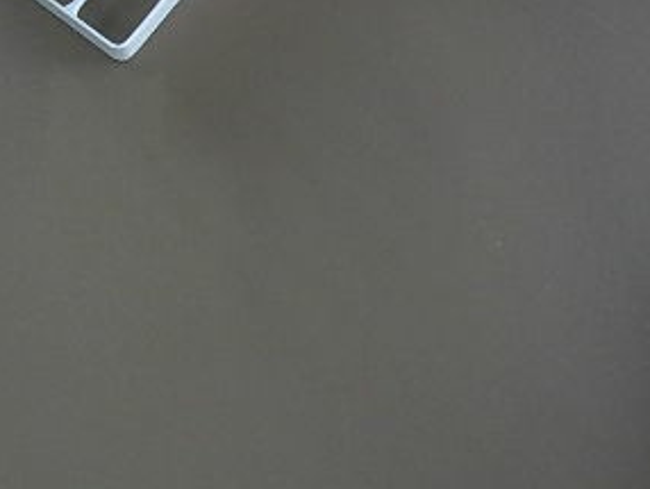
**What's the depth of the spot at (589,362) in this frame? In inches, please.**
Approximately 15.8 inches.

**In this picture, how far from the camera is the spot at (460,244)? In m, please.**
0.406 meters from the camera.

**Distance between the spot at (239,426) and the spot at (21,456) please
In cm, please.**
Approximately 7.9 centimeters.

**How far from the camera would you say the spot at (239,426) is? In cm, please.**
Roughly 38.9 centimeters.

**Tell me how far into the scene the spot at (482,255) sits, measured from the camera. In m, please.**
Roughly 0.406 meters.

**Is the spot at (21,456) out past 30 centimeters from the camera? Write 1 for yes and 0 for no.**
1

